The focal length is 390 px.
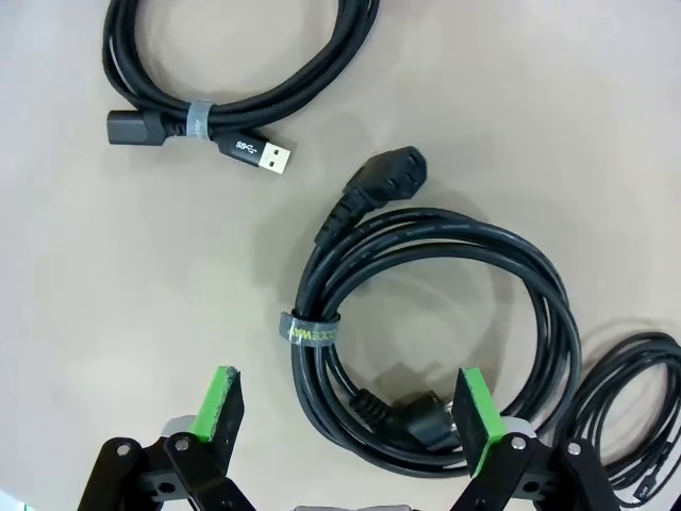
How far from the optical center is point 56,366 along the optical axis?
21.7cm

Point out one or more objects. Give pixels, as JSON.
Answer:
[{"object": "USB cable", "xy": [196, 120]}, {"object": "thinner cable", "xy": [628, 372]}, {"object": "power cord", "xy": [448, 228]}]

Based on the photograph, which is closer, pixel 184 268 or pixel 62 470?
pixel 184 268

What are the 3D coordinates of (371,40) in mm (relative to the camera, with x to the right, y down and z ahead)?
(14, -112, 167)

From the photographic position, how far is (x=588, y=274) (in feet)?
0.641

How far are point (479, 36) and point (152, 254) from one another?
0.692ft

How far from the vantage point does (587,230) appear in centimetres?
18.9

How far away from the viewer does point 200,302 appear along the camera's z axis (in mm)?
202

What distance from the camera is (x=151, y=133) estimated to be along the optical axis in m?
0.157

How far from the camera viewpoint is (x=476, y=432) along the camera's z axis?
10.1 centimetres

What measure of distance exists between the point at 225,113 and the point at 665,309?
30.1 centimetres

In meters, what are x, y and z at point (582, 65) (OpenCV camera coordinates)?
(0.135, -0.114, 0.165)

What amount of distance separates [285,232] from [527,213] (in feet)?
0.418

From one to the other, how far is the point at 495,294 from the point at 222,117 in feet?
0.541

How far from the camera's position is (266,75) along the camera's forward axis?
0.172 meters

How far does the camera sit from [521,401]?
0.625 feet

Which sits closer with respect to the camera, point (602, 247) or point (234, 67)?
point (234, 67)

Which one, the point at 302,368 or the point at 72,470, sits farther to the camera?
the point at 72,470
